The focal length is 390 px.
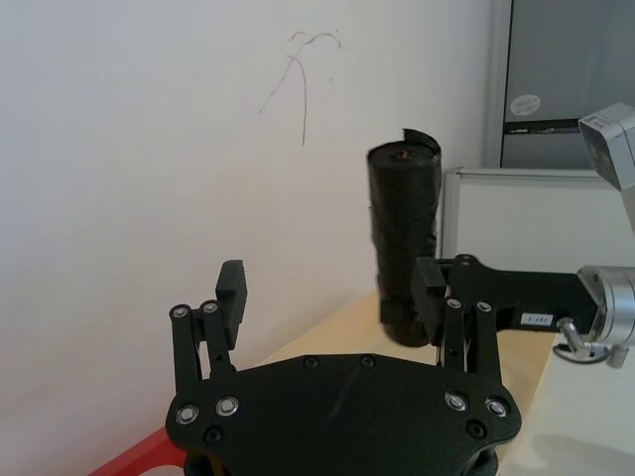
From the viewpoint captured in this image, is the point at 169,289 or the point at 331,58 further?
the point at 331,58

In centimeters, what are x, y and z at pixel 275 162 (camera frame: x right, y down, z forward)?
(-4.9, -9.3, 46.7)

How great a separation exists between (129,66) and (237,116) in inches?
4.58

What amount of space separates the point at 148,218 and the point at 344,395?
0.316m

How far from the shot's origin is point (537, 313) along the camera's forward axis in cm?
26.2

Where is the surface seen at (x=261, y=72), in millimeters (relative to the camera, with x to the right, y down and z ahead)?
(-59, -179, 417)

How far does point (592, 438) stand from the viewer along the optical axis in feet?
1.492

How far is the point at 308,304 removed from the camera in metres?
0.583

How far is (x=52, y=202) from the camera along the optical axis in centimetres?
30.4

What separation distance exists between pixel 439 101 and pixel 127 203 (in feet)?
1.895

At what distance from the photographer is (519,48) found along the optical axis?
2.647 ft

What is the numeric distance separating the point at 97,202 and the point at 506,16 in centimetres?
86.8

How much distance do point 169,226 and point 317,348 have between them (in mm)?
294

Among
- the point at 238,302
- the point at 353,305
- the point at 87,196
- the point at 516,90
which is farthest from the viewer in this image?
the point at 516,90

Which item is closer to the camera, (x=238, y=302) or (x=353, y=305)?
(x=238, y=302)

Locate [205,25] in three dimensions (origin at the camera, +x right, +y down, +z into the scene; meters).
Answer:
(-0.103, -0.199, 0.359)

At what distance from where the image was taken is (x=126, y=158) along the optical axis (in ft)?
1.109

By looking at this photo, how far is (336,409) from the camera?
10.3 centimetres

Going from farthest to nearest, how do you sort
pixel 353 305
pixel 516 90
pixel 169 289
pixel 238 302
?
pixel 516 90 > pixel 353 305 > pixel 169 289 > pixel 238 302

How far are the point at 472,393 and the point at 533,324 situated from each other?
192 mm

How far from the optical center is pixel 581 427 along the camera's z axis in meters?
0.473

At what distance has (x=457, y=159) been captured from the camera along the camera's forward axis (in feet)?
2.720

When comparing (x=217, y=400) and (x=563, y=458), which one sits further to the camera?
(x=563, y=458)
